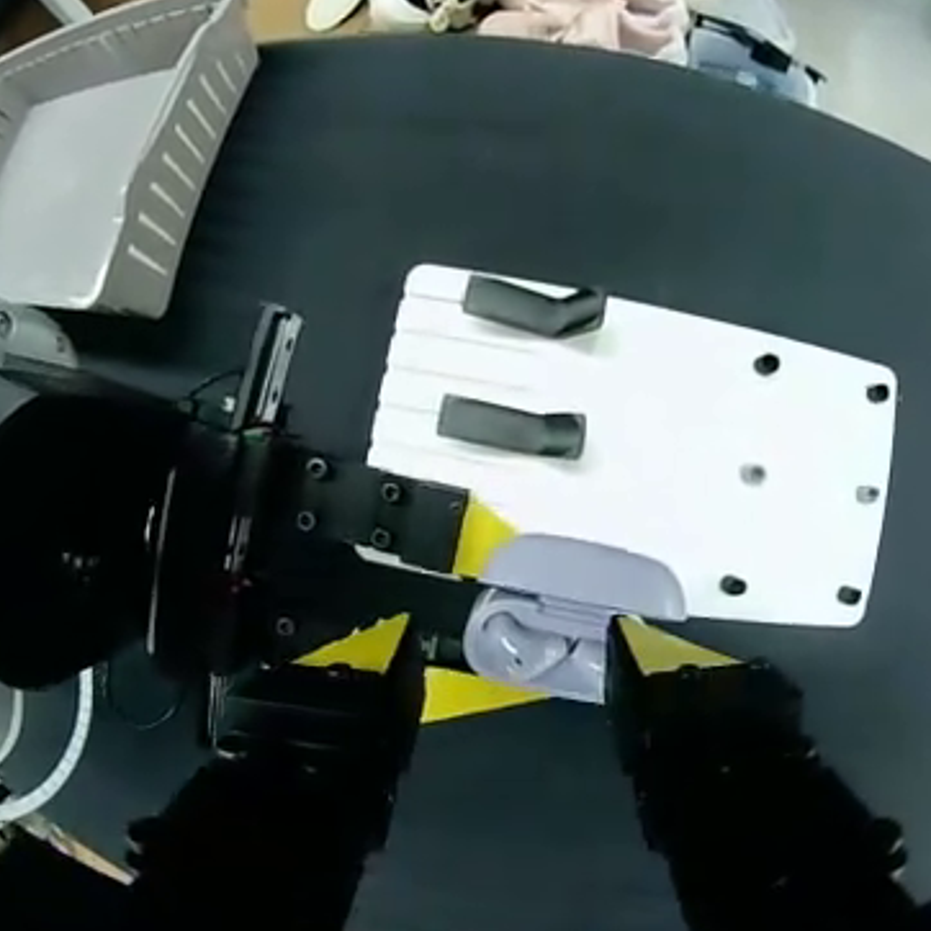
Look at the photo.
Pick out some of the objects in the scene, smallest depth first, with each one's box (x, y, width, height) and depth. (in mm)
black plastic handle: [437, 396, 149, 64]; 245 mm
black plastic handle: [460, 275, 147, 64]; 258 mm
white plastic board: [368, 265, 530, 363]; 268 mm

